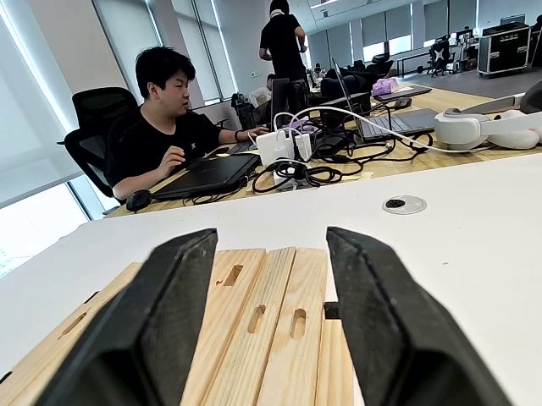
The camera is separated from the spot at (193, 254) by 3 inches.
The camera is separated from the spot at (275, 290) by 10 inches.
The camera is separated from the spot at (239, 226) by 18 inches.
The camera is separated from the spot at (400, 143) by 26 inches.
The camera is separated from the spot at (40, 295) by 16 inches.
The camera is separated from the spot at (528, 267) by 9 inches.
